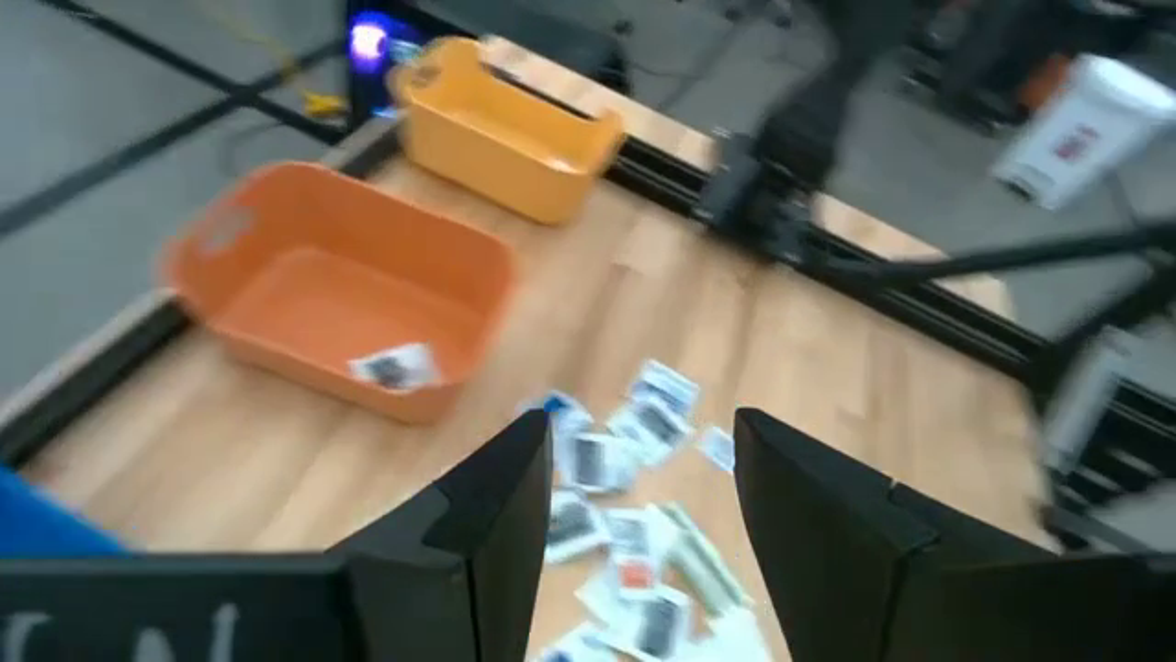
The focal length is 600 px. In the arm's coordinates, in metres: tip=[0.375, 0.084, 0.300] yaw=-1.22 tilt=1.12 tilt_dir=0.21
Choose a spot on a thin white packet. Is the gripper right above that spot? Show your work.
Thin white packet: at (577, 532)
Spot straight below the gripper: below the image
Gap right in the image ≈ 0.065 m
Gap up in the image ≈ 0.121 m
Image right, in the arm's axes = (cos(yaw), sin(yaw)) = (cos(-1.22), sin(-1.22)) = (0.344, -0.939)
Image up, in the arm's axes = (-sin(yaw), cos(yaw)) = (0.939, 0.344)
Move = gap right × image right + gap up × image up = 0.065 × (0.344, -0.939) + 0.121 × (0.939, 0.344) = (0.136, -0.019) m
Target = tip + move = (0.375, 0.084) + (0.136, -0.019) = (0.511, 0.065) m
Length of the move = √(0.136² + (-0.019)²) = 0.137 m
Lined up (within 0.02 m)? 0.137 ≥ 0.02, so no
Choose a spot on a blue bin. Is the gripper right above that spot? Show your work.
Blue bin: at (43, 530)
Spot straight below the gripper: below the image
Gap right in the image ≈ -0.222 m
Gap up in the image ≈ 0.072 m
Image right, in the arm's axes = (cos(yaw), sin(yaw)) = (cos(-1.22), sin(-1.22)) = (0.344, -0.939)
Image up, in the arm's axes = (-sin(yaw), cos(yaw)) = (0.939, 0.344)
Move = gap right × image right + gap up × image up = -0.222 × (0.344, -0.939) + 0.072 × (0.939, 0.344) = (-0.009, 0.233) m
Target = tip + move = (0.375, 0.084) + (-0.009, 0.233) = (0.366, 0.317) m
Length of the move = √((-0.009)² + 0.233²) = 0.233 m
Lined up (within 0.02 m)? 0.233 ≥ 0.02, so no
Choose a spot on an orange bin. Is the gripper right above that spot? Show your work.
Orange bin: at (324, 274)
Spot straight below the gripper: below the image
Gap right in the image ≈ -0.153 m
Gap up in the image ≈ 0.300 m
Image right, in the arm's axes = (cos(yaw), sin(yaw)) = (cos(-1.22), sin(-1.22)) = (0.344, -0.939)
Image up, in the arm's axes = (-sin(yaw), cos(yaw)) = (0.939, 0.344)
Move = gap right × image right + gap up × image up = -0.153 × (0.344, -0.939) + 0.300 × (0.939, 0.344) = (0.229, 0.247) m
Target = tip + move = (0.375, 0.084) + (0.229, 0.247) = (0.604, 0.331) m
Length of the move = √(0.229² + 0.247²) = 0.337 m
Lined up (within 0.02 m)? 0.337 ≥ 0.02, so no
